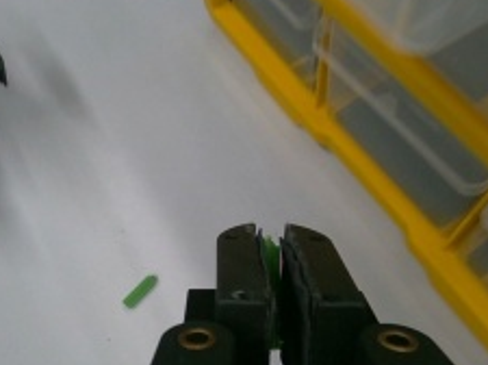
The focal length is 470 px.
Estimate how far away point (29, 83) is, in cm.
39.1
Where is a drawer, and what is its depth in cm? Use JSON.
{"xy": [374, 103], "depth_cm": 22.8}
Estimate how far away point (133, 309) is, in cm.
30.3
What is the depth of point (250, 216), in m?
0.317
